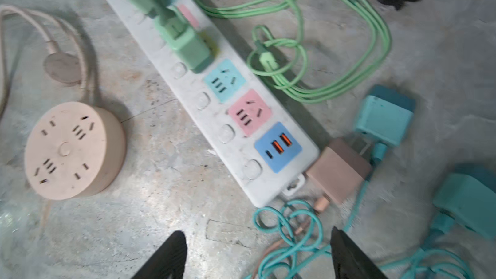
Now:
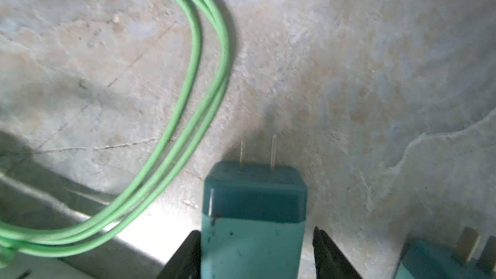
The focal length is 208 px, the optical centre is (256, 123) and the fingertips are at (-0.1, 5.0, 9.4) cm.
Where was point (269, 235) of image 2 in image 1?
[397, 111]
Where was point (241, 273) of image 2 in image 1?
[380, 123]
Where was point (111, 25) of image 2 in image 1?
[339, 26]
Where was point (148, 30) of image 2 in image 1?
[354, 33]
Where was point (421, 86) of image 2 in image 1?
[475, 93]
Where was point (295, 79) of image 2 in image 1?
[412, 70]
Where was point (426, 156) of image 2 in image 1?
[473, 126]
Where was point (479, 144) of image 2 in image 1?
out of view
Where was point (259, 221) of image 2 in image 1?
[394, 104]
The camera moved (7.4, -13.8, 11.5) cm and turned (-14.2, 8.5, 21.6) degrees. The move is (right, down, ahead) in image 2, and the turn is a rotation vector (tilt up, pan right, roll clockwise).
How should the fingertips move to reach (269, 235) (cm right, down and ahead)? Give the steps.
In image 1: (397, 111)
Lens distortion: small
Without the rotation = (397, 111) rotated by (14.2, -8.5, -21.6) degrees = (341, 16)
Disparity in y = 16 − 235 = -219 px
Pixels from centre = 16 − 123 = -107 px
Depth = (focal length × move down − pixels from centre × move ahead) / disparity = (208 × (-13.8) − (-107) × 11.5) / (-219) = (-2870.4 − (-1230.5)) / (-219) = -1639.9 / (-219) = 7.5 cm
Right of the camera ≈ 0.5 cm
Down from the camera ≈ 3.8 cm
Offset = (right, down, depth) − fingertips = (0.5, 3.8, 7.5) − (-0.1, 5.0, 9.4) = (0.6, -1.2, -1.9) cm
If I closed now, would that point be between the fingertips? no
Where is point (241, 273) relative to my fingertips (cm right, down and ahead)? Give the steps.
In image 1: (380, 123)
Lens distortion: small
Without the rotation = (380, 123) rotated by (14.2, -8.5, -21.6) degrees = (330, 33)
Disparity in y = 33 − 273 = -240 px
Pixels from centre = 33 − 123 = -90 px
Depth = (focal length × move down − pixels from centre × move ahead) / disparity = (208 × (-13.8) − (-90) × 11.5) / (-240) = (-2870.4 − (-1035)) / (-240) = -1835.4 / (-240) = 7.6 cm
Right of the camera ≈ -0.6 cm
Down from the camera ≈ 5.1 cm
Offset = (right, down, depth) − fingertips = (-0.6, 5.1, 7.6) − (-0.1, 5.0, 9.4) = (-0.5, 0.1, -1.8) cm
If I closed now, would that point be between the fingertips? yes
